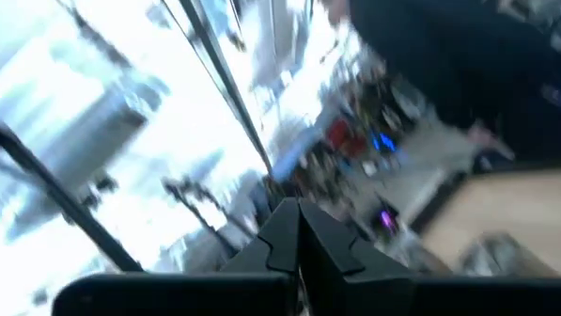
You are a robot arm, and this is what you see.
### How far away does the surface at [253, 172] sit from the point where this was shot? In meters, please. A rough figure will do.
4.59 m

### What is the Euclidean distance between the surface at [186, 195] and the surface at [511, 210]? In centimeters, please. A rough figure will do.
386 cm

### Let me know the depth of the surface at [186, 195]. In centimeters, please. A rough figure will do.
400 cm

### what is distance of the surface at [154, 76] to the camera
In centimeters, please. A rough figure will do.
260 cm

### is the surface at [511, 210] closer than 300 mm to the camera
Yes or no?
no

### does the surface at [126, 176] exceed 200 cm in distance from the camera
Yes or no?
yes

